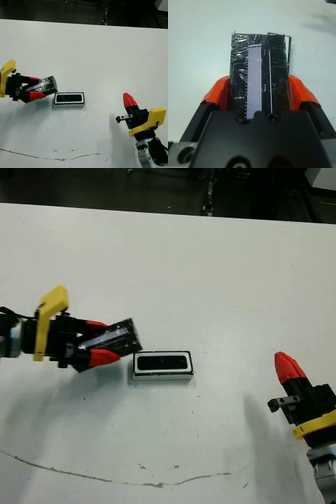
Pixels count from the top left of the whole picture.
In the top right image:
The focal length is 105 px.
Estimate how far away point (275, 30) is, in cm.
26.2
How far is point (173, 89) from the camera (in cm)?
16.9
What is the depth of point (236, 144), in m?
0.04
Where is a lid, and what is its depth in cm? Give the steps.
Pixel: (259, 70)
Endpoints: (230, 75), (287, 76)
Apparent size = √((287 − 230)² + (76 − 75)²) = 57 px
True size ≈ 6.1 cm
Depth = focal length × true size ÷ apparent size = 105 × 6.1 ÷ 57 = 11.2 cm
